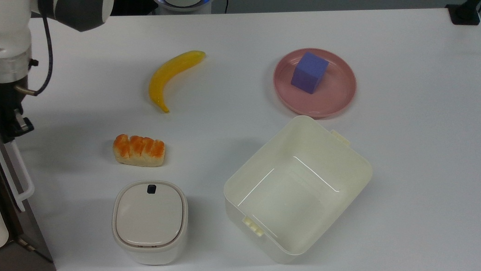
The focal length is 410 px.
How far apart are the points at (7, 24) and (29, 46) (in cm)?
6.6
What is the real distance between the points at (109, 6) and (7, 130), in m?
0.275
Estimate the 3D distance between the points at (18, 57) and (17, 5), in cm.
8.0
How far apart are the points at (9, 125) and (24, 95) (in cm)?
8.8
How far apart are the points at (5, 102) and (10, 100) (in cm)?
0.9
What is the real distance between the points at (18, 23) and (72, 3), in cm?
7.7
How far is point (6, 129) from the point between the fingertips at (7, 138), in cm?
4.9
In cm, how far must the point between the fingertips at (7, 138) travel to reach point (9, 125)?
5.3
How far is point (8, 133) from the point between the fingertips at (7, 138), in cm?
5.9
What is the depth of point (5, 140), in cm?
73.2
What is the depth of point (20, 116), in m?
0.656
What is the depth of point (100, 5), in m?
0.571
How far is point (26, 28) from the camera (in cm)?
55.0
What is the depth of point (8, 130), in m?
0.685
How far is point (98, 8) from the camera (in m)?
0.572
